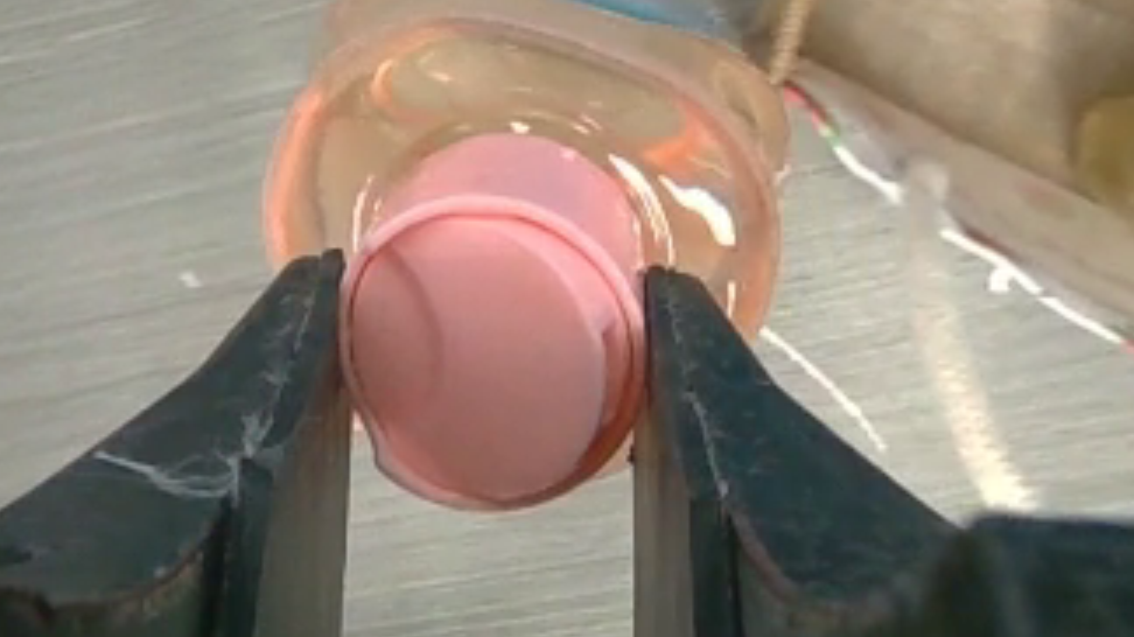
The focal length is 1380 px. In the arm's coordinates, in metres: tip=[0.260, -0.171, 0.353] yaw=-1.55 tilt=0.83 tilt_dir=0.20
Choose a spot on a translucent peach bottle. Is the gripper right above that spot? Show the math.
Translucent peach bottle: pixel (523, 127)
Spot straight below the gripper: (484, 298)
Error right in the image: about 0.002 m
Error up in the image: about 0.018 m
Image right, in the arm's axes = (cos(yaw), sin(yaw)) = (cos(-1.55), sin(-1.55)) = (0.021, -1.000)
Image up, in the arm's axes = (-sin(yaw), cos(yaw)) = (1.000, 0.021)
Move = error right * image right + error up * image up = 0.002 * (0.021, -1.000) + 0.018 * (1.000, 0.021) = (0.018, -0.002) m
Goal = tip + move = (0.260, -0.171) + (0.018, -0.002) = (0.278, -0.173) m
Distance to move = sqrt(0.018^2 + (-0.002)^2) = 0.018 m
Lined up (within 0.02 m)? 0.018 < 0.02, so yes
